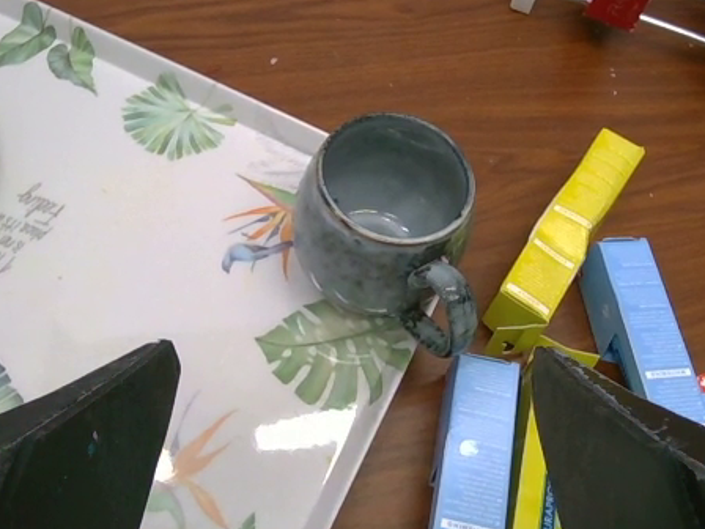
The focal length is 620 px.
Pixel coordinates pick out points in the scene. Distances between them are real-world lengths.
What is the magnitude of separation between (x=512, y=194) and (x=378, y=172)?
0.115 metres

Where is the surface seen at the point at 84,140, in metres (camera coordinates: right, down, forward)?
(-0.170, -0.079, 0.397)

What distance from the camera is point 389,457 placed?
32.5 cm

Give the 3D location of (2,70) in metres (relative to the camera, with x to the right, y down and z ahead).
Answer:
(-0.234, -0.130, 0.419)

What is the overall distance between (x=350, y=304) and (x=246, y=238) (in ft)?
0.286

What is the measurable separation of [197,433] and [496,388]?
0.155 m

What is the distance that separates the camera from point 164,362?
14.3 cm

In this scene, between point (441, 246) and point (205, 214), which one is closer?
point (441, 246)

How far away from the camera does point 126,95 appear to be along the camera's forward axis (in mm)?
419

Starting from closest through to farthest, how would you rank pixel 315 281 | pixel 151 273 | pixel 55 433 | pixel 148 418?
1. pixel 55 433
2. pixel 148 418
3. pixel 315 281
4. pixel 151 273

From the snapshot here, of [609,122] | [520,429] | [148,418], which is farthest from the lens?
[609,122]

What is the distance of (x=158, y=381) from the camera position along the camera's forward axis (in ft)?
0.452

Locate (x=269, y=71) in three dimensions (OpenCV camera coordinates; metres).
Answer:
(-0.060, -0.140, 0.449)

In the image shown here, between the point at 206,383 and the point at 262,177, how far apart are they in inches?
5.42

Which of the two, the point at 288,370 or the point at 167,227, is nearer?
the point at 288,370

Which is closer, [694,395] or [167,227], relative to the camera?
[694,395]

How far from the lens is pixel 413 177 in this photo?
350mm

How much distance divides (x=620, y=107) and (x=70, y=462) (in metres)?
0.474

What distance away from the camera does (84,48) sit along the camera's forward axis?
433 millimetres

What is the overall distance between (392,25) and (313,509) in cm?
36.3

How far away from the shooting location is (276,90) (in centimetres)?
44.1

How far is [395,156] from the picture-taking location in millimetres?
341

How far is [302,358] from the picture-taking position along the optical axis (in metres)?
0.343
